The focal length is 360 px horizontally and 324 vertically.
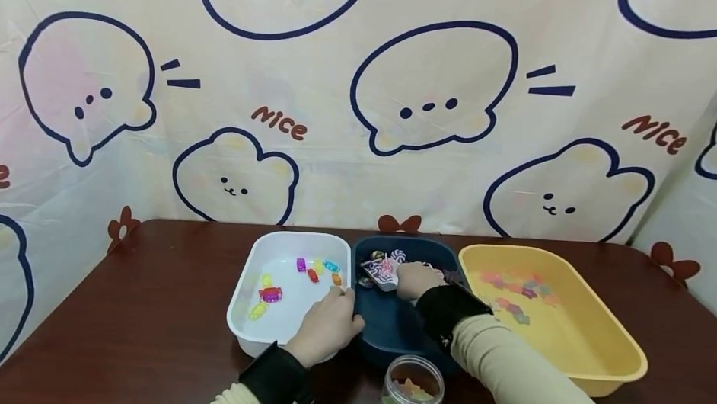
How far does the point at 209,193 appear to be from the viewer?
73.1cm

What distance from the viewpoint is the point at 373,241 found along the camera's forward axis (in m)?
0.645

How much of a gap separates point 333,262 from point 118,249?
437mm

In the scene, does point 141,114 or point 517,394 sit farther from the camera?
point 141,114

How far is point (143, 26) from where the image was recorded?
564 millimetres

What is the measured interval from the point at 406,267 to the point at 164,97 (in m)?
0.533

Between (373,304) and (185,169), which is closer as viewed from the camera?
(373,304)

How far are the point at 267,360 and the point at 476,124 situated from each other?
0.570 m

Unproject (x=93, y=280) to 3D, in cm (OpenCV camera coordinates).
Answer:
(-46.8, 15.6, 58.1)

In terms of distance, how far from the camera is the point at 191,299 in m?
0.568

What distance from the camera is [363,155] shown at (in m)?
0.729

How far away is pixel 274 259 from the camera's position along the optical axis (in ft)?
2.101

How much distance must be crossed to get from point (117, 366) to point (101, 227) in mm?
298

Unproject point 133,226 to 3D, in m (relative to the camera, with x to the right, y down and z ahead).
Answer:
(-0.484, 0.060, 0.719)

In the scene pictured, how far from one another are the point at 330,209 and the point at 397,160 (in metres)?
0.175

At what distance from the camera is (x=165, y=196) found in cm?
72.7

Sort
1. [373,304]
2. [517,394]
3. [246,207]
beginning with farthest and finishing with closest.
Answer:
[246,207], [373,304], [517,394]

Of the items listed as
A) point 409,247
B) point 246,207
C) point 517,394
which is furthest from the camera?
point 246,207

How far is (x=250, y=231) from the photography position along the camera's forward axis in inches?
31.06

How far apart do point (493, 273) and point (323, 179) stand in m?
0.360

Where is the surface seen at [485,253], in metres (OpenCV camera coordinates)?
(0.213, 0.097, 0.666)

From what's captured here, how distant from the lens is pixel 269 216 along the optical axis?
0.758 meters
